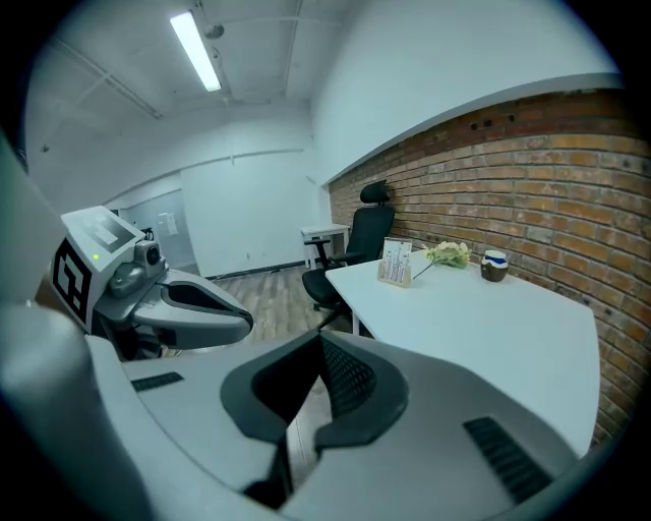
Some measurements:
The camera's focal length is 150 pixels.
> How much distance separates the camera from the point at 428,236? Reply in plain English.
The camera is 2.8 feet from the point at 428,236.
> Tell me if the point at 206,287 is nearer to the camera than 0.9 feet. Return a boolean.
True
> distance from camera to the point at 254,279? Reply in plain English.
The point at 254,279 sits about 8.2 feet away.
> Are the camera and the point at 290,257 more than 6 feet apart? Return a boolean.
True
